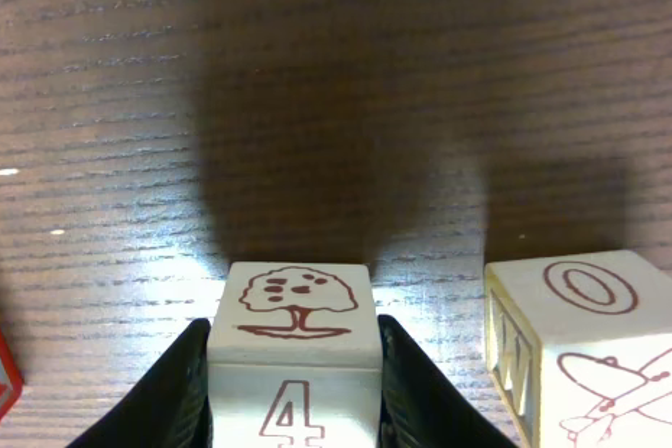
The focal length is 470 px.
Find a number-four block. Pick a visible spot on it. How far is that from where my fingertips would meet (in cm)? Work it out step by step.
Where the fingertips would meet: pixel (285, 358), depth ≈ 9.5 cm
Number-four block: pixel (295, 359), depth ≈ 7.8 cm
Ahead = object depth - fingertip depth = 7.8 - 9.5 = -1.7 cm
Right of the fingertips ≈ 0.2 cm
Down from the fingertips ≈ -0.6 cm
Total distance = √(ahead² + right² + down²) = √((-1.7)² + 0.2² + (-0.6)²) = 1.8 cm
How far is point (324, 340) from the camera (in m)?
0.080
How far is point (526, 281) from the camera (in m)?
0.094
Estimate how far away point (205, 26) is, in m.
0.095
